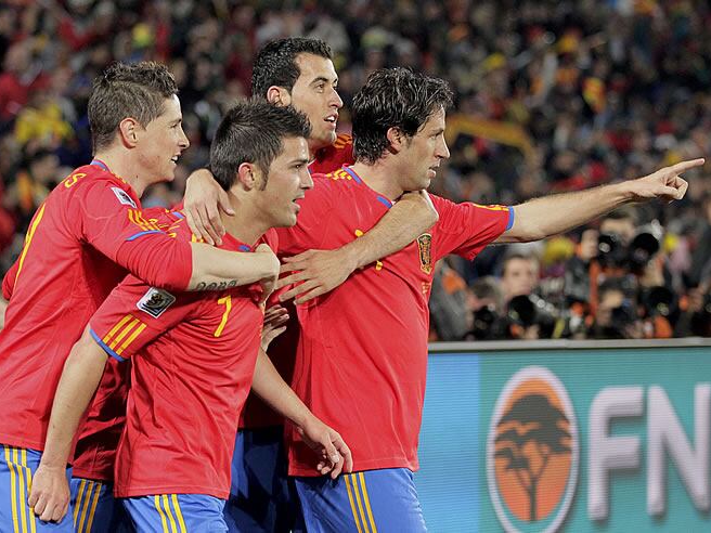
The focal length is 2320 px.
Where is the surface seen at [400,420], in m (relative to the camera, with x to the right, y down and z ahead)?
(0.14, 0.46, 6.98)

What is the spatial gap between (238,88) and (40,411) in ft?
58.4

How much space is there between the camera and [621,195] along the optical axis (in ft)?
25.1

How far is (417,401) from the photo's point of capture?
7.14 meters

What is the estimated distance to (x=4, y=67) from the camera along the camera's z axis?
22780 mm

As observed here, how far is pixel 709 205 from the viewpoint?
70.2ft

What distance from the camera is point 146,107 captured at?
22.3 ft

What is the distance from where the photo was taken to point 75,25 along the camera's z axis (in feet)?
81.4

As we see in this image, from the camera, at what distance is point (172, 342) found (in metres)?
6.19

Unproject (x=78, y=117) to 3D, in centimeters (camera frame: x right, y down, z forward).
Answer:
(-262, -141, 2201)

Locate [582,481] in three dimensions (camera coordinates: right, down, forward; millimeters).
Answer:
(967, 916, 9891)

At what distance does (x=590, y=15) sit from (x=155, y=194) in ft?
49.6

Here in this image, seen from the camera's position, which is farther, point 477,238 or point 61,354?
point 477,238

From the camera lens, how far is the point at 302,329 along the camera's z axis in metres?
7.10

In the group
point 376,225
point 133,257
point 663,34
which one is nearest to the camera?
point 133,257

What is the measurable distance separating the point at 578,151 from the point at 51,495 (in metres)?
22.9

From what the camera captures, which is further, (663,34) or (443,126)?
(663,34)

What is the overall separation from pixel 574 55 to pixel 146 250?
26.7 m

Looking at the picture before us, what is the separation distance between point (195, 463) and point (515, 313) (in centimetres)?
558

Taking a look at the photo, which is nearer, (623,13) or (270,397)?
(270,397)

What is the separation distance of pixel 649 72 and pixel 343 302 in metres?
26.4

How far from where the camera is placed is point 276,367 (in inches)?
301

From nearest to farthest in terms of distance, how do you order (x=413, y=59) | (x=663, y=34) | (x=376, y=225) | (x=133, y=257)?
1. (x=133, y=257)
2. (x=376, y=225)
3. (x=413, y=59)
4. (x=663, y=34)
